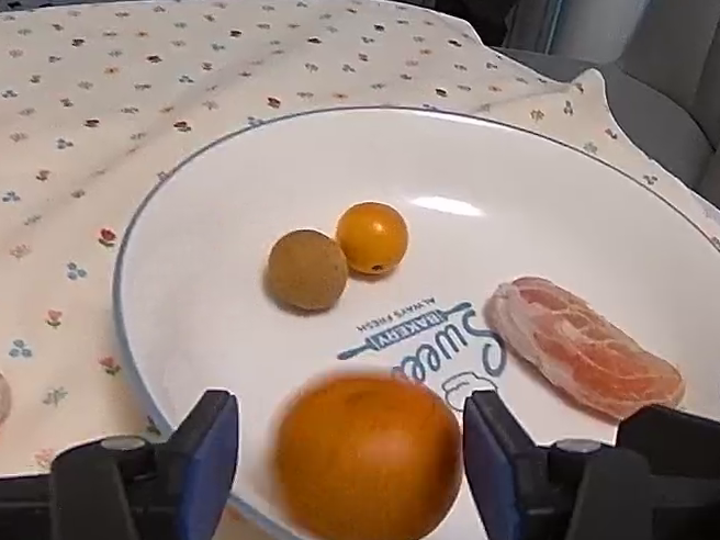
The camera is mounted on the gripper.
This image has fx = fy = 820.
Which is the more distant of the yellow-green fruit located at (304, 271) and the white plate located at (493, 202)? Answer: white plate
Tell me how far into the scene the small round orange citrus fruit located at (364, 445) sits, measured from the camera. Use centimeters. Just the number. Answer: 14
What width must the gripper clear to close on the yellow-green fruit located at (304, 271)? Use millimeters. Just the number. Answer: 26
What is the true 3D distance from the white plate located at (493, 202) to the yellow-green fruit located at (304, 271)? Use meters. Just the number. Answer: 0.09
